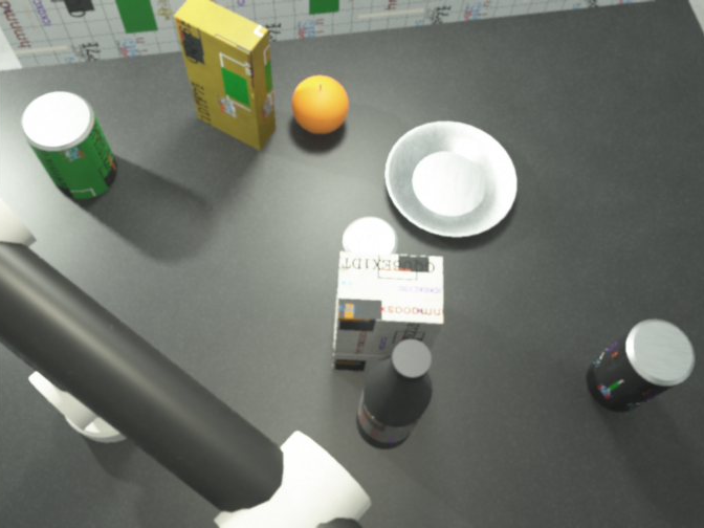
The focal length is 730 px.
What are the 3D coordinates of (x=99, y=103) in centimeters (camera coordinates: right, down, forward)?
(-31.2, -19.8, 91.4)

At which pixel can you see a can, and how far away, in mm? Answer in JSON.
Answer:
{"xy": [640, 366], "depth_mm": 682}

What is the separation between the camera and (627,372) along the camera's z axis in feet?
2.30

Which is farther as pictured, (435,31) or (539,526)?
(435,31)

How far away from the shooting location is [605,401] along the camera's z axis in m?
0.77

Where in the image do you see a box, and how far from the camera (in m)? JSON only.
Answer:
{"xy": [385, 306], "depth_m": 0.641}

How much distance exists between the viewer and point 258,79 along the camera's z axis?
2.580ft

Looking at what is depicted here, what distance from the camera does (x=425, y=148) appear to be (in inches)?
35.50

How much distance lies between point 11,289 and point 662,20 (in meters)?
0.94

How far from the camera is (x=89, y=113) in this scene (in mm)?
778

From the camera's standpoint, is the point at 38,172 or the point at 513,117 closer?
the point at 38,172

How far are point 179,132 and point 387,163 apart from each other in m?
0.26

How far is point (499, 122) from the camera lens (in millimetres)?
934

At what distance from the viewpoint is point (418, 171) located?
893mm

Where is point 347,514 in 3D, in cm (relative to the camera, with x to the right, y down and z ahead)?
(-0.3, 15.2, 44.5)

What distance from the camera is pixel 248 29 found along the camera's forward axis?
2.449ft

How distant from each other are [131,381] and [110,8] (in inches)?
29.39

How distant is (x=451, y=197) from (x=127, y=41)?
0.54 m

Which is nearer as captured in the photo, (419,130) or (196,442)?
(196,442)
